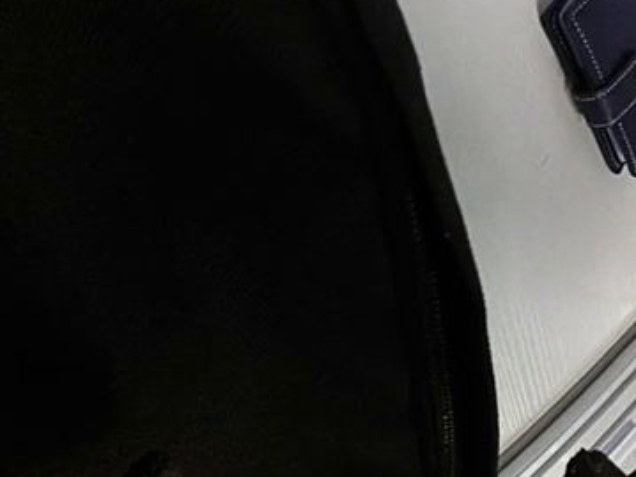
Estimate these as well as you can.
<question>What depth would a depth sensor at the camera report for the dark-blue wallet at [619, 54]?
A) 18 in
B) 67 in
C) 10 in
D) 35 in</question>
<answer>C</answer>
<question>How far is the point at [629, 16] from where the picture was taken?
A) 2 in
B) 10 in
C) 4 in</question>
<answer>B</answer>
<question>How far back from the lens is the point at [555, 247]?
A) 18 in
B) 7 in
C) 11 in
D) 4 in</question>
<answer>C</answer>
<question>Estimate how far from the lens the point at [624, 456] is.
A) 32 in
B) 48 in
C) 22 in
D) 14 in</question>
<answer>D</answer>
